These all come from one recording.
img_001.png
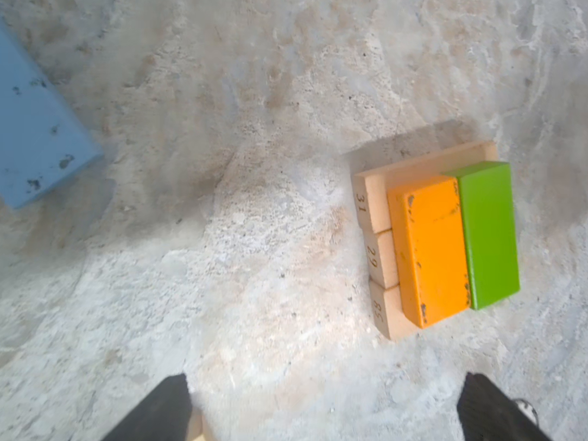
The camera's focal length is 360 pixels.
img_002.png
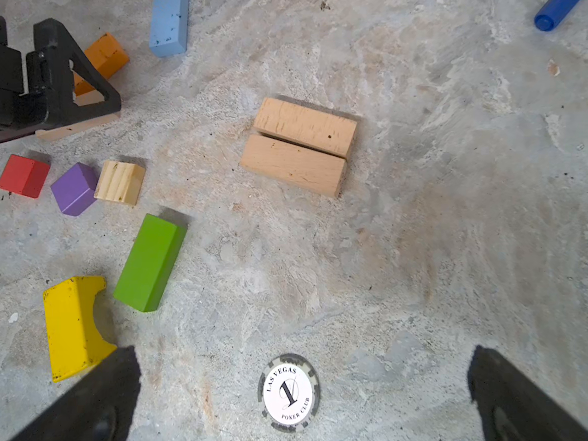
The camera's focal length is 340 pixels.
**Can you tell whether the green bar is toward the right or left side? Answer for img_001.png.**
right

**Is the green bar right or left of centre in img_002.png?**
left

